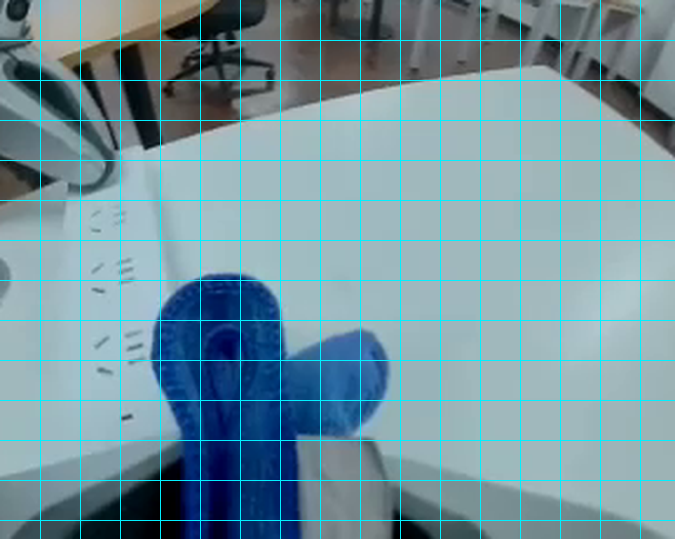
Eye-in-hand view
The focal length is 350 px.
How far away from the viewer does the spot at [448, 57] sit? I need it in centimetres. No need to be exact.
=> 240 cm.
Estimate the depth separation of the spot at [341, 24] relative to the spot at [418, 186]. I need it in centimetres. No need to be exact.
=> 240 cm.
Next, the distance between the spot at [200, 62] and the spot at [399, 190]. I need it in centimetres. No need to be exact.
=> 210 cm.
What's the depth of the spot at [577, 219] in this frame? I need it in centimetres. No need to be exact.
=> 25 cm.
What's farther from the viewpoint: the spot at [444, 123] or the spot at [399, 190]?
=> The spot at [444, 123].
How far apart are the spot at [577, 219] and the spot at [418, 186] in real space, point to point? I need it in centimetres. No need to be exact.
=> 13 cm.
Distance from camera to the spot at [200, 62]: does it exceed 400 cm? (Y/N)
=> N.
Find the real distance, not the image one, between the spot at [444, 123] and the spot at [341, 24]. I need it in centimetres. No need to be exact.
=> 303 cm.
